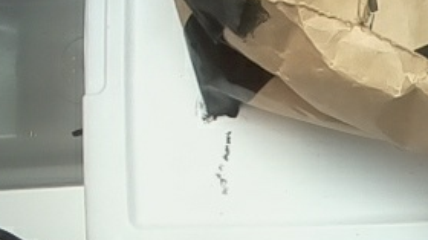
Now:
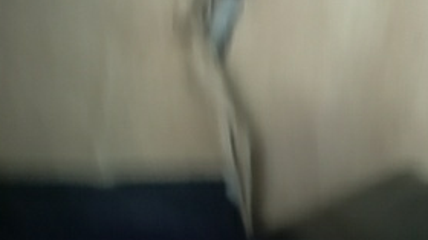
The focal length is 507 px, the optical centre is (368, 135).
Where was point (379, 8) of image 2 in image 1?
[416, 11]
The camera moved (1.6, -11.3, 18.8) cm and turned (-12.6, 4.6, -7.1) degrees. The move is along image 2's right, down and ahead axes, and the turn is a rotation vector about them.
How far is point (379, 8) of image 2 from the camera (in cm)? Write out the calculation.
Same point in image 1: (416, 11)
Lens distortion: small
Without the rotation = (416, 11) rotated by (12.6, -4.6, 7.1) degrees = (401, -110)
Disparity in y = -110 - 8 = -118 px
Pixels from centre = -110 - 135 = -245 px
Depth = (focal length · move down - pixels from centre · move ahead) / disparity = (507 · (-11.3) - (-245) · 18.8) / (-118) = (-5729.1 - (-4606)) / (-118) = -1123.1 / (-118) = 9.5 cm
